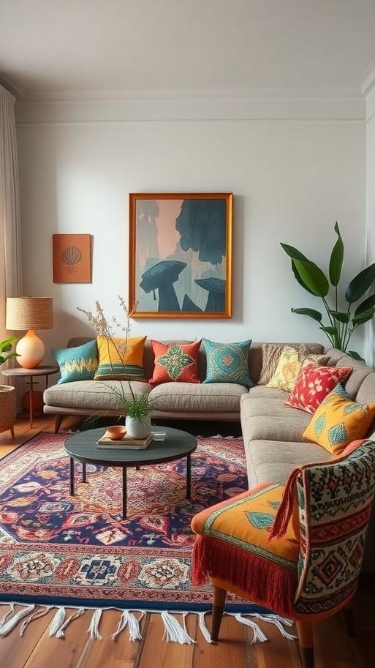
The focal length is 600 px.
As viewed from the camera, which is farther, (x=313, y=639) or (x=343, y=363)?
(x=343, y=363)

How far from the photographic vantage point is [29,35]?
4.39 meters

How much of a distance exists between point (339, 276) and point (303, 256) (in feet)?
1.18

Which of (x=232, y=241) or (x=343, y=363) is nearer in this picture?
(x=343, y=363)

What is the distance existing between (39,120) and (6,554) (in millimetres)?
4343

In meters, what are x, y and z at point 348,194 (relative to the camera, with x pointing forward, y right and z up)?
(5.55, 1.47, 1.28)

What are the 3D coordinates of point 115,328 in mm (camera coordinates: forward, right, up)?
(5707, -681, 55)

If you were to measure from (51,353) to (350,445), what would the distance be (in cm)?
394

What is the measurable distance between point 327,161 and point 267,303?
1.40m

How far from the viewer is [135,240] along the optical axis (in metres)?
5.69

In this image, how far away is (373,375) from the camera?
3509 mm

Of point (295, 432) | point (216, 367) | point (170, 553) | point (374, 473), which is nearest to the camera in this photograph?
point (374, 473)

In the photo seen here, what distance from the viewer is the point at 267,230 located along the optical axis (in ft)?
18.4

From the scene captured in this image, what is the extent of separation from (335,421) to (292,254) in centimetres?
243

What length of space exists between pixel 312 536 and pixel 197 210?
14.0ft

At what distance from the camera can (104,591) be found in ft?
7.80

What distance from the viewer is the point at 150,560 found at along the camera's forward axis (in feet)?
8.71

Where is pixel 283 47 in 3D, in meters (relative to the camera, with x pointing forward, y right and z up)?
(4.53, 0.72, 2.13)

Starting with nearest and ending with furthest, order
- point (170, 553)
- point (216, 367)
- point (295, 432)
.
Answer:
1. point (170, 553)
2. point (295, 432)
3. point (216, 367)

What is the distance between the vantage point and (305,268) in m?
5.09

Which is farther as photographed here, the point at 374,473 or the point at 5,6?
the point at 5,6

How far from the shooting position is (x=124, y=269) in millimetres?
5743

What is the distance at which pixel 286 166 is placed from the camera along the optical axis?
5583 mm
